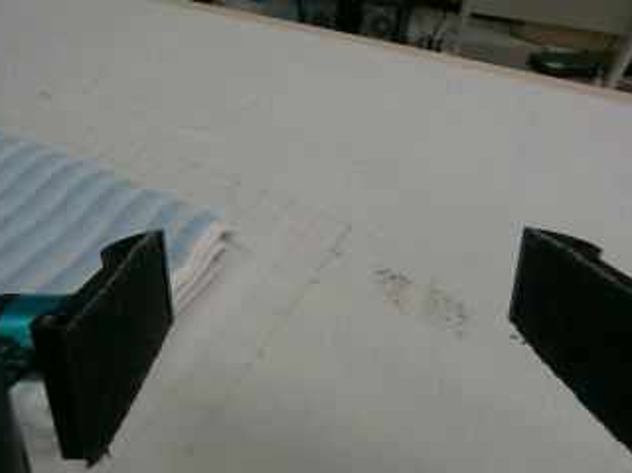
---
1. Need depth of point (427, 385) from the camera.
about 7.0 in
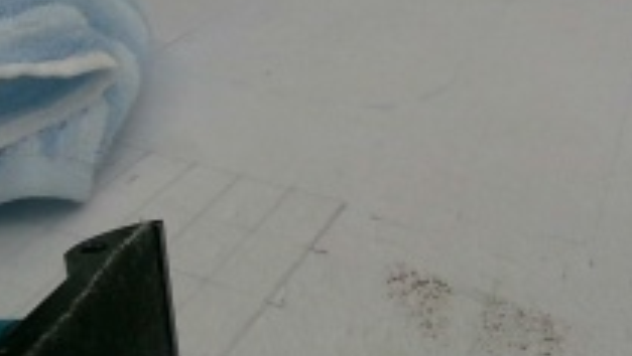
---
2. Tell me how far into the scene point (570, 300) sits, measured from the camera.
about 6.6 in
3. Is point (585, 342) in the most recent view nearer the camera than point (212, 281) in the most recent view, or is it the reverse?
point (585, 342) in the most recent view
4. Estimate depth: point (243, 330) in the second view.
about 6.6 in
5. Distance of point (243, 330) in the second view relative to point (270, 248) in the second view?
about 1.3 in
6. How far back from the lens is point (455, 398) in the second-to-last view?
about 6.9 in
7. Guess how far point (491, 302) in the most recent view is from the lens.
about 6.6 in
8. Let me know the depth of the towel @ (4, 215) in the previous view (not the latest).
about 9.4 in
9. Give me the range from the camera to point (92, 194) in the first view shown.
about 10.1 in
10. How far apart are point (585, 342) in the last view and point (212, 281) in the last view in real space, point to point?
about 3.9 in
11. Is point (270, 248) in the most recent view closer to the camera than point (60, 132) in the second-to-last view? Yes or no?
yes
